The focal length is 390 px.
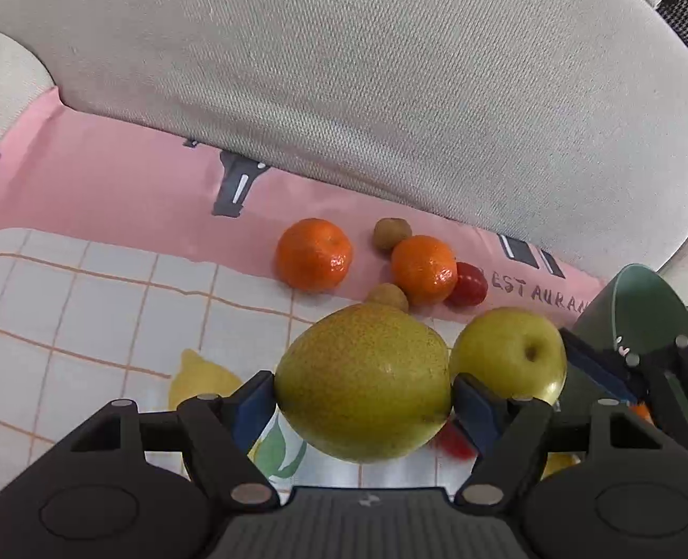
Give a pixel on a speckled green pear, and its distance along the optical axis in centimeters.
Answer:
(363, 382), 11.4 centimeters

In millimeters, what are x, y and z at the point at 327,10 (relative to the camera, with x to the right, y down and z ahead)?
(-15, -188, 229)

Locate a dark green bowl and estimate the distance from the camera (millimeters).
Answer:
(636, 314), 294 millimeters

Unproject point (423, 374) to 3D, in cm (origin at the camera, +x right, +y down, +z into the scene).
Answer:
(2.4, 2.9, 11.7)

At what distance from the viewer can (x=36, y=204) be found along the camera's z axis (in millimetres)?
205

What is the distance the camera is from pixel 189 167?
26.3 centimetres

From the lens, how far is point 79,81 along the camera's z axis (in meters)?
0.252

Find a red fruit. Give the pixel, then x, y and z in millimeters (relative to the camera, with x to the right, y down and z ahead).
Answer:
[467,283], at (84, 3, 259)

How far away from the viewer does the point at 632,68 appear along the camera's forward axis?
25.0 centimetres

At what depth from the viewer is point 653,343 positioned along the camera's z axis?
292 millimetres

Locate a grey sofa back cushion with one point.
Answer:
[419,65]

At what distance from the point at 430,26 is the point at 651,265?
1.383ft

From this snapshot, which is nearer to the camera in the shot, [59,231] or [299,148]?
[59,231]

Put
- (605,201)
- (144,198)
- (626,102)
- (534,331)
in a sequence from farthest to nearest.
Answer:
(605,201) > (626,102) > (144,198) > (534,331)

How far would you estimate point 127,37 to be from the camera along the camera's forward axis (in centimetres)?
23.0

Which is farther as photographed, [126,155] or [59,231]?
[126,155]

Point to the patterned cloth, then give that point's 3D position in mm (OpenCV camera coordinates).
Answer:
(49,303), at (-167, 12, 177)

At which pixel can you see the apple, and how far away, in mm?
[509,352], 158 mm

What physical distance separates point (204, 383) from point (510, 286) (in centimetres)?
24.2

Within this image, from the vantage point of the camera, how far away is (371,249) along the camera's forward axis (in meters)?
0.272

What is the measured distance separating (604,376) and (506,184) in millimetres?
217

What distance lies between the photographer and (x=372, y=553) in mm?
47

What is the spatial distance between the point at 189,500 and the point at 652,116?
1.460ft
